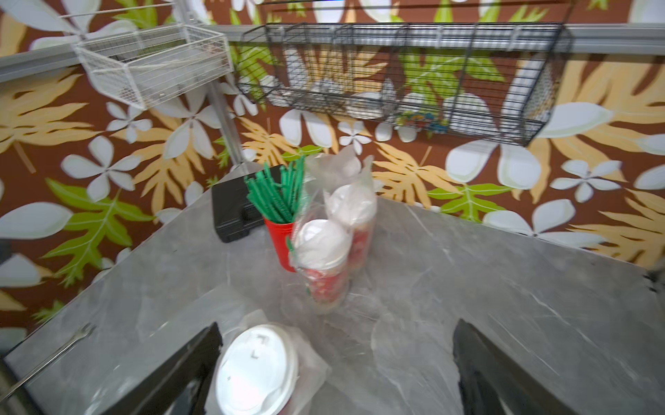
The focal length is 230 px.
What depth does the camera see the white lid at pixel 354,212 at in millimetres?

413 mm

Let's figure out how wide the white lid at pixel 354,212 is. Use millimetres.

92 mm

